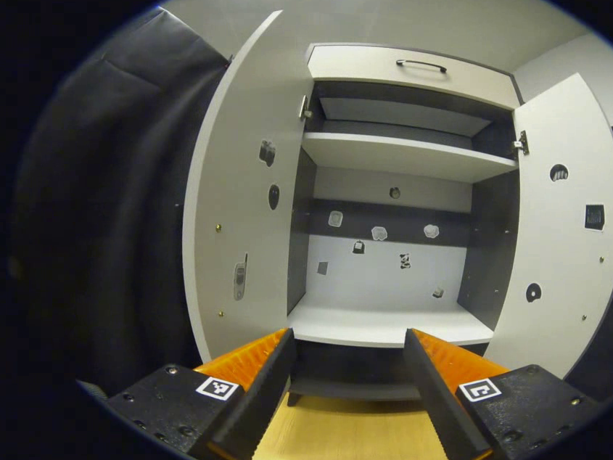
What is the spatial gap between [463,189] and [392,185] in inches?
8.58

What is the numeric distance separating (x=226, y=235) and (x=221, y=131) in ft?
0.36

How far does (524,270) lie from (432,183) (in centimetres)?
38.2

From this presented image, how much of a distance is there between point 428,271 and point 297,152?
50.4 cm

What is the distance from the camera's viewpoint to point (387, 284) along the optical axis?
0.61 m

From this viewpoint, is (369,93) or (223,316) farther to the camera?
(369,93)

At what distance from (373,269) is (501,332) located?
0.39 metres

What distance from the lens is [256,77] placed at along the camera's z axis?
0.20 m

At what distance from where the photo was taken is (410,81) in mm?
343

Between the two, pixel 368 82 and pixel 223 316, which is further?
pixel 368 82

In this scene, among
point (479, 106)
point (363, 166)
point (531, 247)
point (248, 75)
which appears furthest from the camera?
point (363, 166)

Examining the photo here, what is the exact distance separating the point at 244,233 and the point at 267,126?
15.2 cm

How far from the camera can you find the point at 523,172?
293mm

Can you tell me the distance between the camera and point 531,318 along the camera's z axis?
0.713 feet

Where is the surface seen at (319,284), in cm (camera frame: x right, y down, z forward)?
(3.4, 17.9, 65.0)

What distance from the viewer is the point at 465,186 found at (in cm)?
54.8

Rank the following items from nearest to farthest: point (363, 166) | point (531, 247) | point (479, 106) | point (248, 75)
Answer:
point (248, 75)
point (531, 247)
point (479, 106)
point (363, 166)

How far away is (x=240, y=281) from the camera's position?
9.78 inches

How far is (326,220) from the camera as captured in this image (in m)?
0.63

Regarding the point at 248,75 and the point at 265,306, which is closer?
the point at 248,75

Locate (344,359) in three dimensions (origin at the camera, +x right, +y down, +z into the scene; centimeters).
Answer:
(8.6, 40.2, 53.7)

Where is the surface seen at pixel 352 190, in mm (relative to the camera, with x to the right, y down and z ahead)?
(125, -124, 617)

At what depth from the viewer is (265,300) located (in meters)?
0.33
